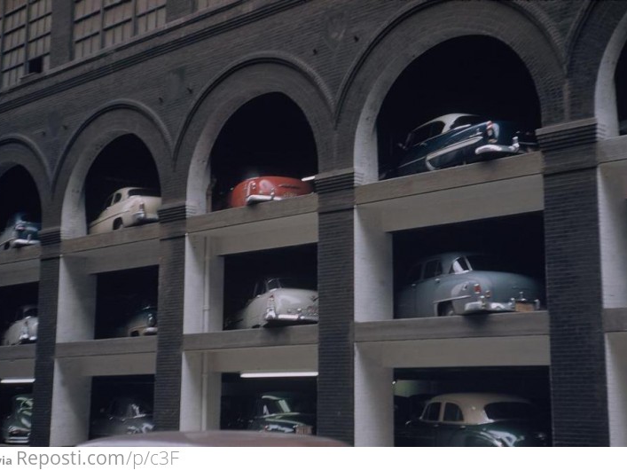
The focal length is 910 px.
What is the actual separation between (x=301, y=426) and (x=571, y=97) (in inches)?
319

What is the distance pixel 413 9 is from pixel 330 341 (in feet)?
19.4

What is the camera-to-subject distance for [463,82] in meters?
18.2

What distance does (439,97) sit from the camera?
18.3m

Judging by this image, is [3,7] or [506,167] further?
[3,7]

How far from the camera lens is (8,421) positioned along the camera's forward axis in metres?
24.7

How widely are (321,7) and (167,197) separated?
5.27 meters

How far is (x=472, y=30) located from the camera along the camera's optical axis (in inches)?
584

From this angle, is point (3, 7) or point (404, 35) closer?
point (404, 35)

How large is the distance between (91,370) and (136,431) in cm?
195

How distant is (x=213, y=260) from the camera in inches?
752

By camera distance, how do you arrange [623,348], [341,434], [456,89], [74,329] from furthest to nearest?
[74,329] → [456,89] → [341,434] → [623,348]

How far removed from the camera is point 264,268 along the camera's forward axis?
21633 millimetres

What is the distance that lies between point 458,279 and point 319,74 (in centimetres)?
486

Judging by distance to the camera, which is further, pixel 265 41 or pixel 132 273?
pixel 132 273

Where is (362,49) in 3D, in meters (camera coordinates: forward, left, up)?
(16.18, -0.87, 3.31)

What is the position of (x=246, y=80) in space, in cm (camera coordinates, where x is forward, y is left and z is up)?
(1823, 135, 310)

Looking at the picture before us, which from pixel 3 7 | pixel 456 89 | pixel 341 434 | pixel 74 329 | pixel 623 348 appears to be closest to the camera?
pixel 623 348

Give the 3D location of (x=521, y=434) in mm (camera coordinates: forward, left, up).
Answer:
(14908, -3421, -3282)

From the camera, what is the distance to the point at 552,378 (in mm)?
13088

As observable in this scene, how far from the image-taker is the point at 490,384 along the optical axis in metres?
18.5

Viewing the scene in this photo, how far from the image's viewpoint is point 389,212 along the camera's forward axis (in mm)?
16398

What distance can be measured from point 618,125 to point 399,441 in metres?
6.89
